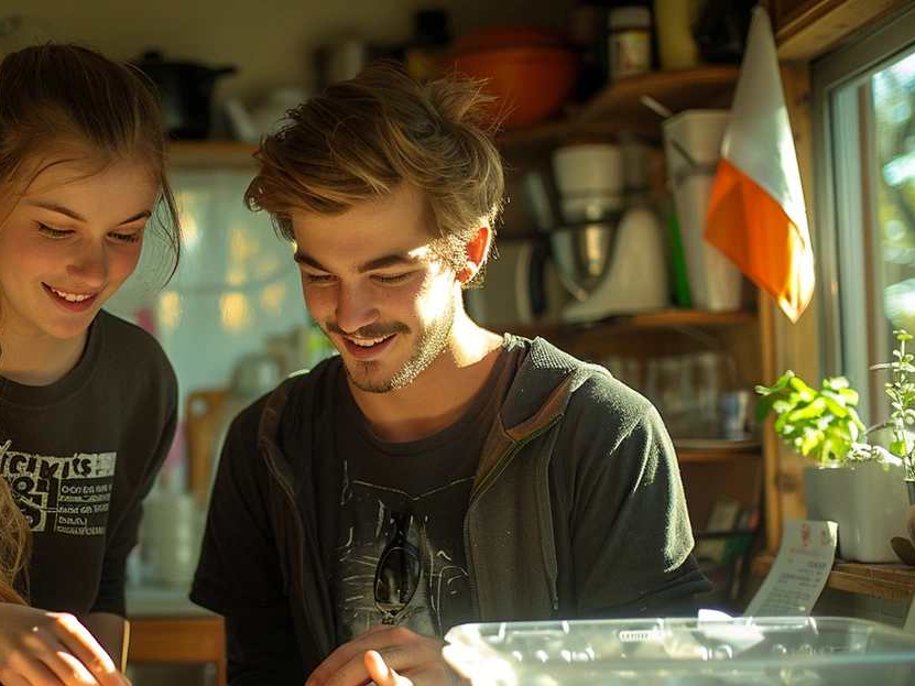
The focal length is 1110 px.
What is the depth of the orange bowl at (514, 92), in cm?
277.3
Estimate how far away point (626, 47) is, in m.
2.520
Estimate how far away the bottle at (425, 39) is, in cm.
305.7
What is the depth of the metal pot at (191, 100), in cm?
293.0
